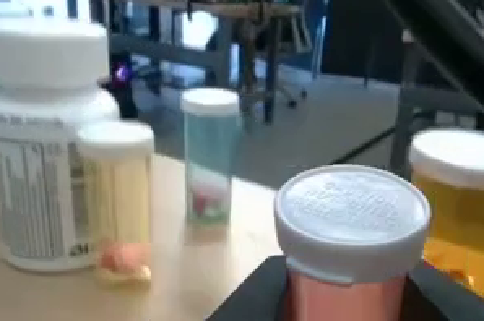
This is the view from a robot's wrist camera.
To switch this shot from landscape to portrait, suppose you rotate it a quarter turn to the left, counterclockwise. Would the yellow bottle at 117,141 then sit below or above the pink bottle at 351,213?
below
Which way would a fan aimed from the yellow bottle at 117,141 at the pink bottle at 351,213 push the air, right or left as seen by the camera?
right
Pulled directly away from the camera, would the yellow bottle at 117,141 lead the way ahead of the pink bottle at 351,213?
yes
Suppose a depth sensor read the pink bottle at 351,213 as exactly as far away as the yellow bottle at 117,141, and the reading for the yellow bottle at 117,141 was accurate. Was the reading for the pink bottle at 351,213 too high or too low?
too high
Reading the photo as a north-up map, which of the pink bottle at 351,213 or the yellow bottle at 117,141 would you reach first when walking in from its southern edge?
the pink bottle
